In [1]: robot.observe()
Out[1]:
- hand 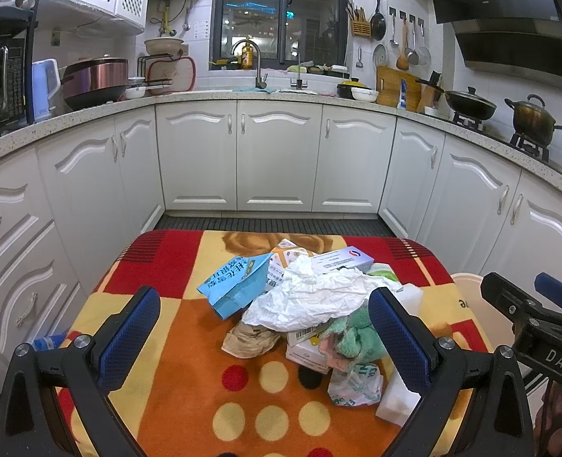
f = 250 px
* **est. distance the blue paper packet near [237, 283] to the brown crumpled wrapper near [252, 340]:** 7 centimetres.
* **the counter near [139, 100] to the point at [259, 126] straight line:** 63 centimetres.
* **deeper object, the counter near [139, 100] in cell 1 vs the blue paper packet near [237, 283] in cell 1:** The counter.
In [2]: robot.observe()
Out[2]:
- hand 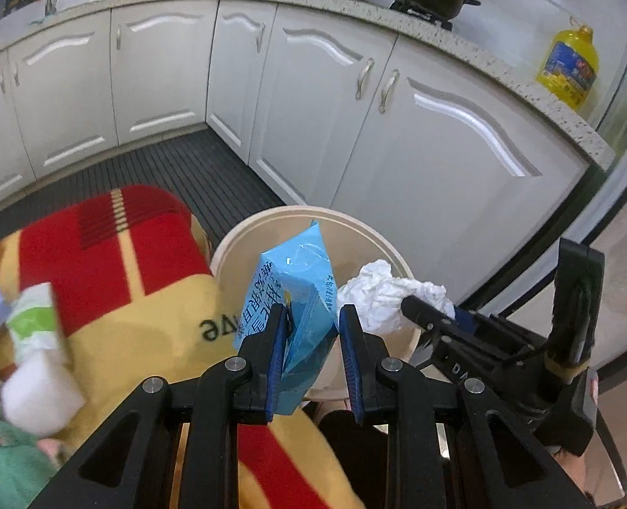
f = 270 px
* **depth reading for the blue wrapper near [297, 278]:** 13 centimetres.
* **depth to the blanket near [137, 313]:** 17 centimetres.
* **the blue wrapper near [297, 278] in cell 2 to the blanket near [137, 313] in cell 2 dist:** 14 centimetres.
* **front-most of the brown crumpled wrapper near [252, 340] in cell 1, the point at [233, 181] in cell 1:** The brown crumpled wrapper near [252, 340] in cell 1.
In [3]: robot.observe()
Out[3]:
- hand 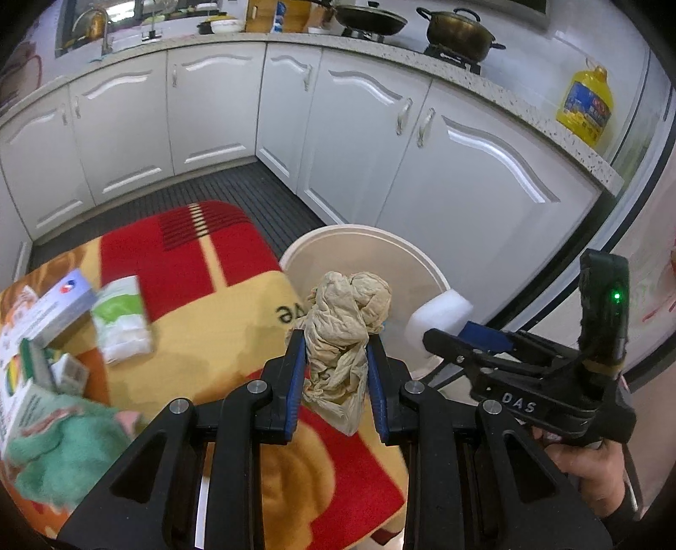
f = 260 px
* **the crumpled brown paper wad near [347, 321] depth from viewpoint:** 11 centimetres.
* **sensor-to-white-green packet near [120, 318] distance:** 16 centimetres.
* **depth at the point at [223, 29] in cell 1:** 142 centimetres.
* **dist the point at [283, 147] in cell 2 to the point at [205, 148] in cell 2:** 52 centimetres.
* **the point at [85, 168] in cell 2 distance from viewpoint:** 90 centimetres.
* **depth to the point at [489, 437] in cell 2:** 5 centimetres.
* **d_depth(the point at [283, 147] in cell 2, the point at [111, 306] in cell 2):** 67 centimetres.
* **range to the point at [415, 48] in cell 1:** 123 centimetres.
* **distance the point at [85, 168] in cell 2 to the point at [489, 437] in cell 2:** 145 centimetres.
